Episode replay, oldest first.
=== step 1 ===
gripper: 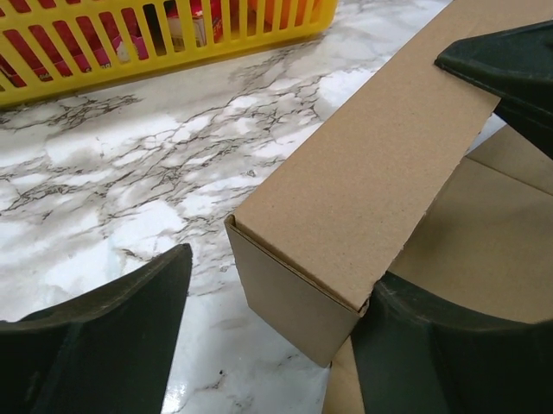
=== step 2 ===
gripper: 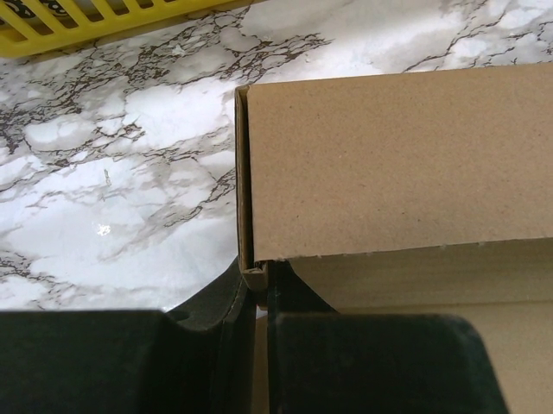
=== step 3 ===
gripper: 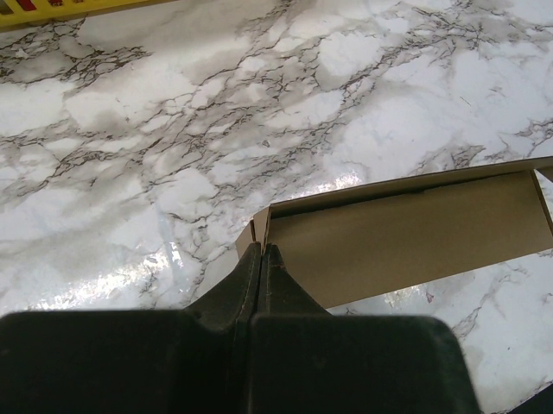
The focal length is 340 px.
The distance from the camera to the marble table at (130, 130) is 0.255m.
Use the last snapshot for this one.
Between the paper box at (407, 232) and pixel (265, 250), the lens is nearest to pixel (265, 250).
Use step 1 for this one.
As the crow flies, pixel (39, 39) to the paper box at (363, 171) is 0.241m.
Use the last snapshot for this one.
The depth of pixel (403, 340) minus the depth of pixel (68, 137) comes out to -0.214m.
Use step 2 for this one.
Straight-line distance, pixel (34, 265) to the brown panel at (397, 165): 0.180m.
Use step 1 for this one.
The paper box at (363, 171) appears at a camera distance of 0.113m.
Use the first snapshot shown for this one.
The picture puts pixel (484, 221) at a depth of 0.211m.
